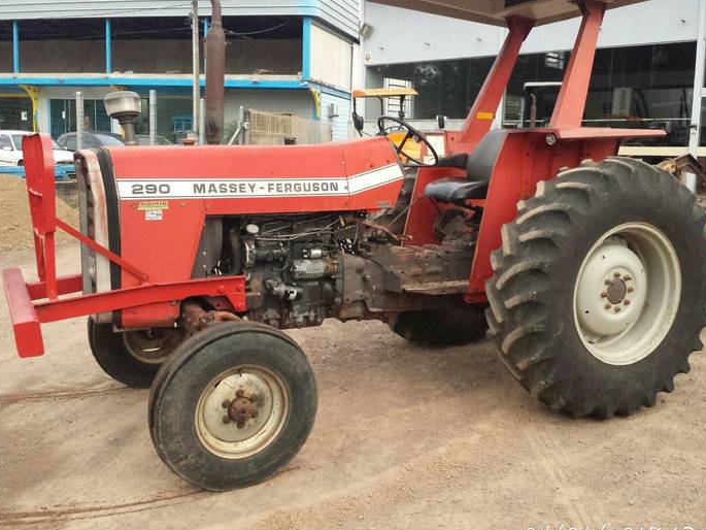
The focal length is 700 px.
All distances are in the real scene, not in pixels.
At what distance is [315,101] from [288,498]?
20267 mm

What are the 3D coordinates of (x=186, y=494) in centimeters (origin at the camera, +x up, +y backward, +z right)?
(-94, -290, -69)

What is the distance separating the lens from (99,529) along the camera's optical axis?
2656mm

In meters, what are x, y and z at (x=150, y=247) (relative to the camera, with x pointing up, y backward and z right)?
(0.08, -3.14, -0.90)

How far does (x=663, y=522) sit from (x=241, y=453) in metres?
1.66

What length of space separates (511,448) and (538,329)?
563mm

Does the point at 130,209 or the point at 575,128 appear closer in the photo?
the point at 130,209

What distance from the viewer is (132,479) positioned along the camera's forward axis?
305 cm

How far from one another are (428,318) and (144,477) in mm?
2235

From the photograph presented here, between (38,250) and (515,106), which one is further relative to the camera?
(515,106)

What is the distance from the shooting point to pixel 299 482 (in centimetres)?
296

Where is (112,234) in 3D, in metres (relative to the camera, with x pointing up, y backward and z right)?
(0.13, -3.08, -1.05)

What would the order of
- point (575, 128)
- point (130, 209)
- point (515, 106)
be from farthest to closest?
point (515, 106)
point (575, 128)
point (130, 209)

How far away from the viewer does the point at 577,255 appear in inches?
130

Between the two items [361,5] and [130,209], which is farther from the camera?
[361,5]

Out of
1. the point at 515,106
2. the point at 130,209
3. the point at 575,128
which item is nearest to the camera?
the point at 130,209

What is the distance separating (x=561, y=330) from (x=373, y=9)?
1555 cm

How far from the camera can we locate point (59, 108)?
79.2ft

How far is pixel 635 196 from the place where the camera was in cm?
343

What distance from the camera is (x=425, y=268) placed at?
3.81 m

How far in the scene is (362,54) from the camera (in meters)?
17.9

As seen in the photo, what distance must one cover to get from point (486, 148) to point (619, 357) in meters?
1.42

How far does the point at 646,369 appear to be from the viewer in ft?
11.6
